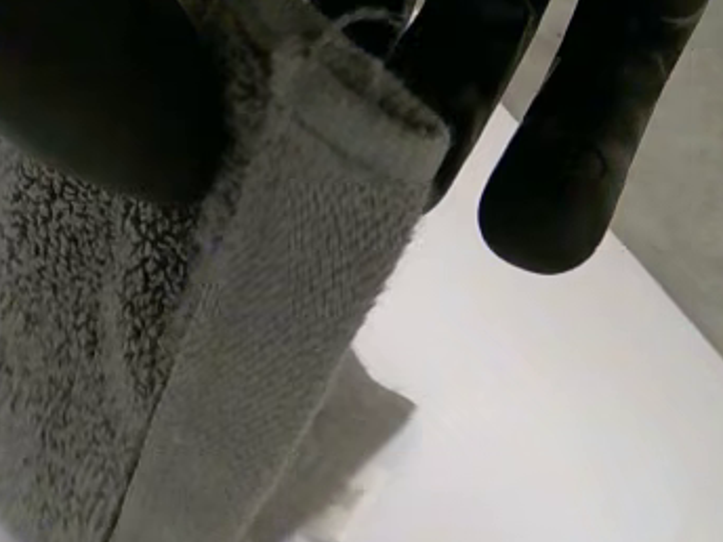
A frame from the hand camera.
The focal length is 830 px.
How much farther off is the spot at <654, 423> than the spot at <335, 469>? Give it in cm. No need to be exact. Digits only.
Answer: 21
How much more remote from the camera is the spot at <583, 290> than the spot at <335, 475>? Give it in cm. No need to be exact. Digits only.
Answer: 26
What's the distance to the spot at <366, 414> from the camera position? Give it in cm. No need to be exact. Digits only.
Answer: 40
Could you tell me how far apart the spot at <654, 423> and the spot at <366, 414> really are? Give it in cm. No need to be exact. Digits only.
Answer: 26
